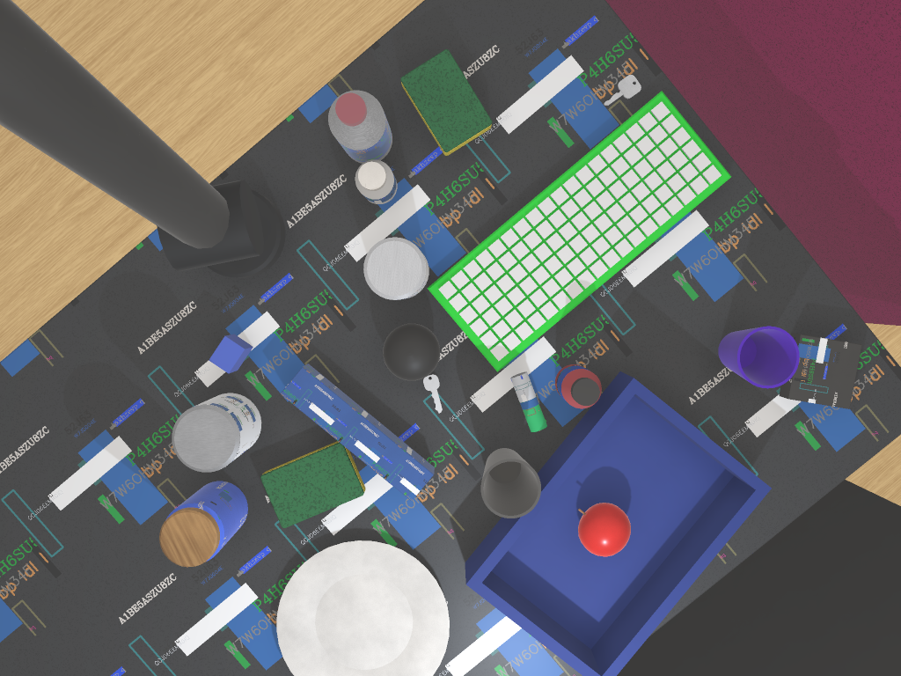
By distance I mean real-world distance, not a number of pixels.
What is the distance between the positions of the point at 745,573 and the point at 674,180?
0.989 m

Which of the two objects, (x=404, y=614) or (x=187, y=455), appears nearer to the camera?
(x=187, y=455)

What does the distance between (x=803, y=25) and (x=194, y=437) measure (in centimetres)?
82.8

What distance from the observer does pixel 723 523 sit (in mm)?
945

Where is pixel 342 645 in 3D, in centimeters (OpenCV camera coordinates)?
(-13.2, 37.6, 101.7)

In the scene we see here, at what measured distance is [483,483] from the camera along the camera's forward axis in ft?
2.939

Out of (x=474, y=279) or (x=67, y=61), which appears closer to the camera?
(x=67, y=61)

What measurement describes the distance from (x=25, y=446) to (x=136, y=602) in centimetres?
23.3

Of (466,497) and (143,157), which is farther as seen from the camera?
(466,497)

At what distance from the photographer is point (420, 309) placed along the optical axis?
99.7cm

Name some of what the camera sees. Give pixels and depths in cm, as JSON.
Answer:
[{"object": "can", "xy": [216, 432], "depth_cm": 89.5}]

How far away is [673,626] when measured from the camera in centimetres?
166.7

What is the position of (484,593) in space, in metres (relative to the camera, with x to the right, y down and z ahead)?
(0.038, 0.289, 0.941)

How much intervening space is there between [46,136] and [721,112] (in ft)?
3.481

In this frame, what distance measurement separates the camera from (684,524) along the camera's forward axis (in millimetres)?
1009

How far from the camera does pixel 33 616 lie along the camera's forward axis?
1019 mm

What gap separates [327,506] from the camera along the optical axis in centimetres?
98.6

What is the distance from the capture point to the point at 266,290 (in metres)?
0.996
